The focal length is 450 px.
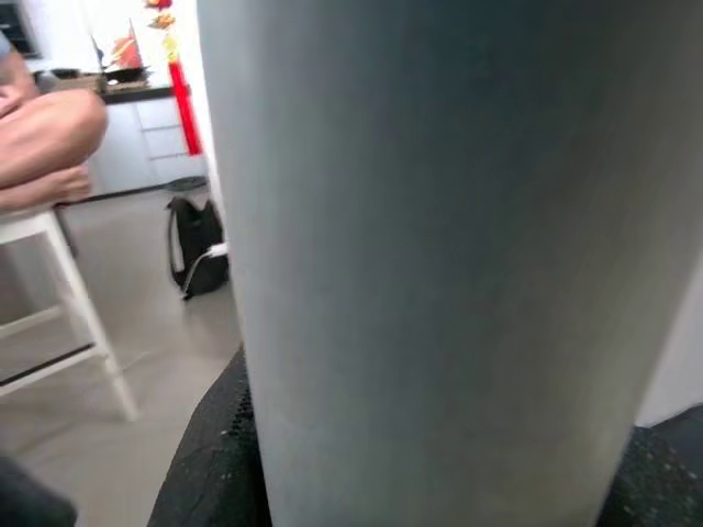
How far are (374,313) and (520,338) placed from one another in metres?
0.016

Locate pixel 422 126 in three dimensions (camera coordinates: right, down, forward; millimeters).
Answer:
(7, -13, 42)

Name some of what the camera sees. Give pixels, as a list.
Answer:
- black backpack (198, 247)
- seated person (43, 131)

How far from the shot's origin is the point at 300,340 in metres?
0.055

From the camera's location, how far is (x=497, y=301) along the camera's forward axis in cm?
4.7

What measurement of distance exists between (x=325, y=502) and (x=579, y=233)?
0.155ft

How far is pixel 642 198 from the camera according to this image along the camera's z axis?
45 millimetres

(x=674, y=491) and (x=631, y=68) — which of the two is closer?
(x=631, y=68)

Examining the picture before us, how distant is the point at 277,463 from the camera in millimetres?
61

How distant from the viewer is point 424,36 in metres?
0.040

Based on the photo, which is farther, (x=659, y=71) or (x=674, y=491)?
(x=674, y=491)

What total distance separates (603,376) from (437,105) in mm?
38

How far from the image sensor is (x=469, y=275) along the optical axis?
4.6 cm

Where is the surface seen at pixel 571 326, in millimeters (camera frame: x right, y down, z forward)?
(24, 7, 49)

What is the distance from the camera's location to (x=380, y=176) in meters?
0.044

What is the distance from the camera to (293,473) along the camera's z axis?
60mm
